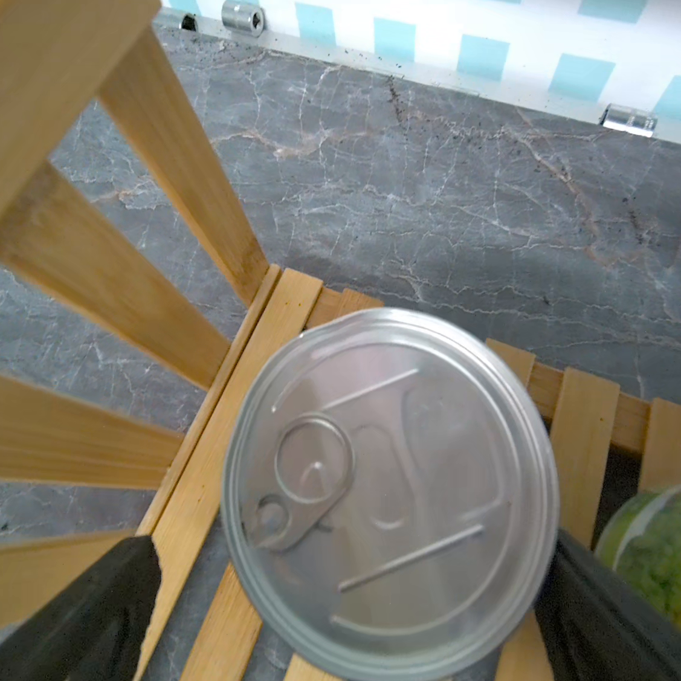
* **the tin can seen at (389, 479) span across:** 8 cm.
* **the tin can seen at (389, 479) range from camera:** 9 cm.
